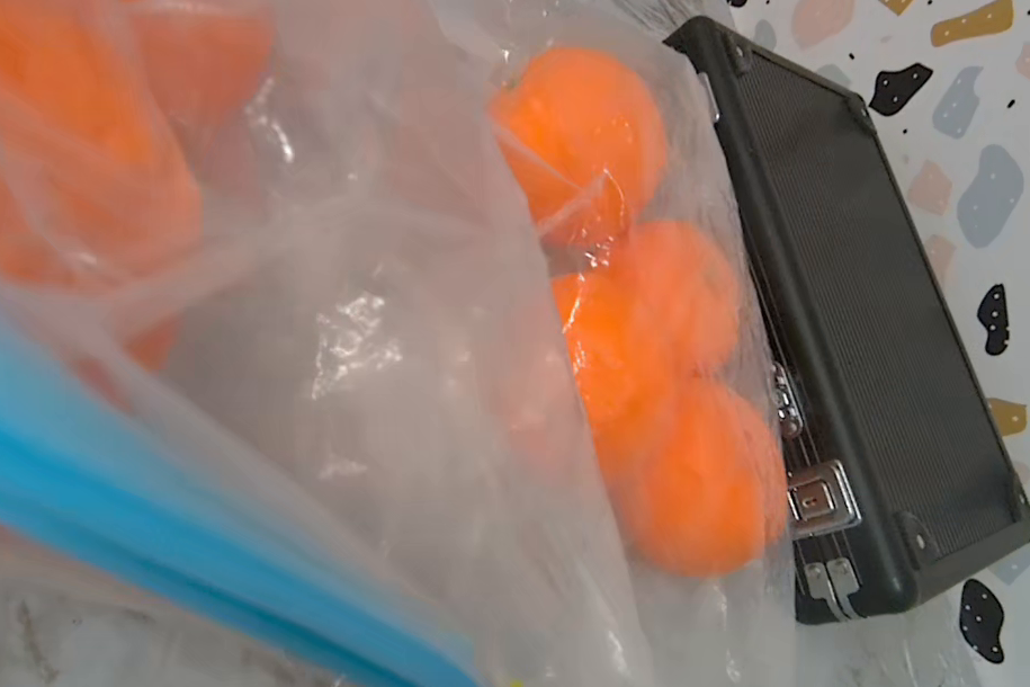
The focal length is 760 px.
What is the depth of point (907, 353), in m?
0.419
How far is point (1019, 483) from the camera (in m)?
0.447
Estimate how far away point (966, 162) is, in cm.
51.8
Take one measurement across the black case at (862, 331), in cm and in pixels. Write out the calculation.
Actual size ~ 29.6 cm
Edge pixels: (803, 69), (923, 599)
Size in the image = sqrt((923 - 803)**2 + (599 - 69)**2) = 543 px
